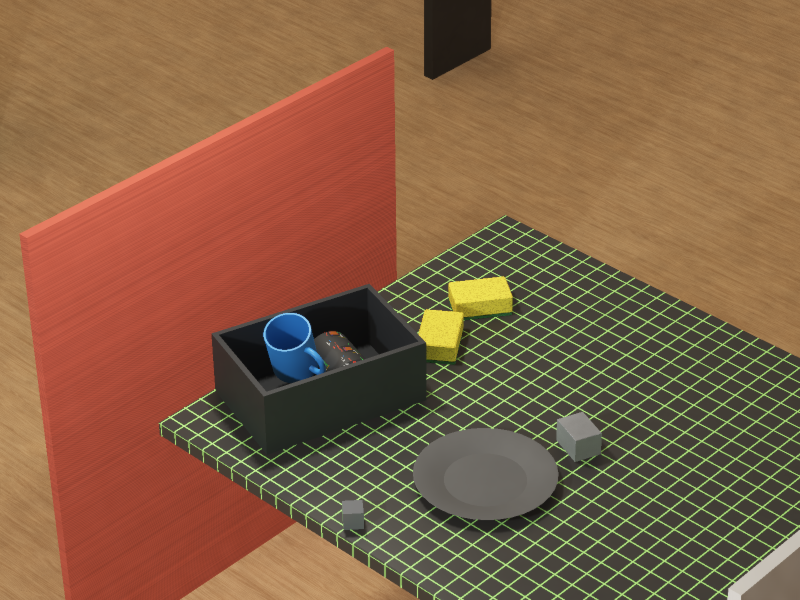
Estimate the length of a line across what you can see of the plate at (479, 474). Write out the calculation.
Real size ≈ 23.1 cm
Edges: (413, 474), (557, 474)
Size in pixels = 557 − 413 = 144 px
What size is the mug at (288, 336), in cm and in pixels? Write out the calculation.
Real size ≈ 11.3 cm
Edges: (281, 314), (302, 378)
Size in pixels = √((302 − 281)² + (378 − 314)²) = 67 px
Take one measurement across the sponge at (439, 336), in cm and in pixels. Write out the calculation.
Real size ≈ 7.3 cm
Edges: (419, 335), (460, 338)
Size in pixels = √((460 − 419)² + (338 − 335)²) = 41 px
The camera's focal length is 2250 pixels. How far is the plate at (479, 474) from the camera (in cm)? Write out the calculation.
Distance from the camera = focal length × real size / size in pixels = 2250 × 23.1 / 144 = 360.9 cm
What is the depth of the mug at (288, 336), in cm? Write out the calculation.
Distance from the camera = focal length × real size / size in pixels = 2250 × 11.3 / 67 = 379.5 cm
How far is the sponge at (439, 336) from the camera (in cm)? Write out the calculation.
Distance from the camera = focal length × real size / size in pixels = 2250 × 7.3 / 41 = 400.6 cm
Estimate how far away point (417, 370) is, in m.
3.765
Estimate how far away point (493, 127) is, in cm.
603.2
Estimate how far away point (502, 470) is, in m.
3.648
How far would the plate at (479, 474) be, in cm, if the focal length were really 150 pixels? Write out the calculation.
Distance from the camera = focal length × real size / size in pixels = 150 × 23.1 / 144 = 24.1 cm
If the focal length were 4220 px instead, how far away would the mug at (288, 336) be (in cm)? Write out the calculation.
Distance from the camera = focal length × real size / size in pixels = 4220 × 11.3 / 67 = 711.7 cm
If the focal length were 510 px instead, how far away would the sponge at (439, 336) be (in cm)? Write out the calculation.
Distance from the camera = focal length × real size / size in pixels = 510 × 7.3 / 41 = 90.8 cm
